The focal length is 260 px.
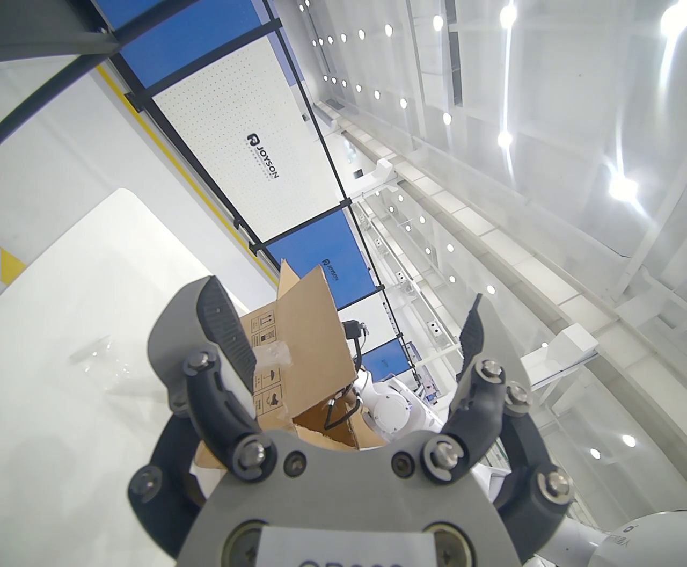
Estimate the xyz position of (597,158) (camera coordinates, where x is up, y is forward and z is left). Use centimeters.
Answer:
(189.3, 357.8, -374.5)

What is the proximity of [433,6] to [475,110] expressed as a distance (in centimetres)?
203.9

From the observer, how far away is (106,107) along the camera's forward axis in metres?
1.43

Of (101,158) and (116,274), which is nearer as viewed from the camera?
(116,274)

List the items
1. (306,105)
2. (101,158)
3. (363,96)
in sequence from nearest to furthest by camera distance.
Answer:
(101,158) < (306,105) < (363,96)

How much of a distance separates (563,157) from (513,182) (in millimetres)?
1103

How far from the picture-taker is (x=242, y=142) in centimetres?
212.6

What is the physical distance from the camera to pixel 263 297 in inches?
100.52

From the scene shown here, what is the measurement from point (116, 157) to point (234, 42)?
117.1cm

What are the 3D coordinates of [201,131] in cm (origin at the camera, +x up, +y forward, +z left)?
(123.5, 200.6, 120.1)

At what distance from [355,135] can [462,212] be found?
185.05 inches

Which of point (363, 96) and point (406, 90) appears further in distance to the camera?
point (363, 96)

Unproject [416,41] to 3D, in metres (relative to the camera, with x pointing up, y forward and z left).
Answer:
(5.182, 5.175, -1.425)

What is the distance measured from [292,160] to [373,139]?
741.8 centimetres

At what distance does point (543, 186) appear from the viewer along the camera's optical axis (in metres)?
4.60

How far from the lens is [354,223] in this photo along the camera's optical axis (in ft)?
9.66

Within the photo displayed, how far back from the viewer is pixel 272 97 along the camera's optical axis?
6.494 feet

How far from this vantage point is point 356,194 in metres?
7.76

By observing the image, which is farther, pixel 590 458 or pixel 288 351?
pixel 590 458

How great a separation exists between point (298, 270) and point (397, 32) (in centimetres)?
621.8

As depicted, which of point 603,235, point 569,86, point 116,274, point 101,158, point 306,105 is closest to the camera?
point 116,274

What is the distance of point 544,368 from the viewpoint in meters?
4.67

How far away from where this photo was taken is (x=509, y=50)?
384.0cm
